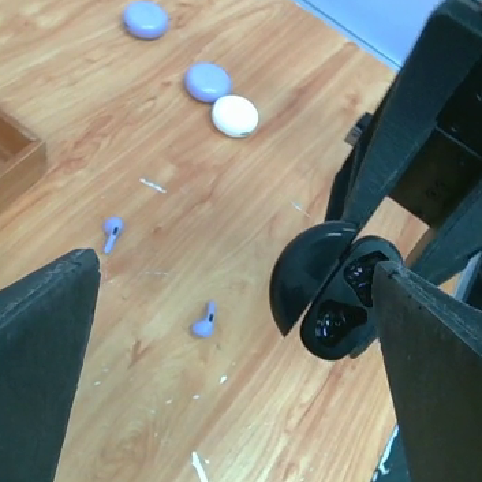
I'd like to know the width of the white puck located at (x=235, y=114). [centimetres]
Somewhere near 4.9 cm.
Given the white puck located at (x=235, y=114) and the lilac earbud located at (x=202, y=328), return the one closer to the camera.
That's the lilac earbud.
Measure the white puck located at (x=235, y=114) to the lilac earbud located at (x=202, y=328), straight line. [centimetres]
Close to 23.1 cm.
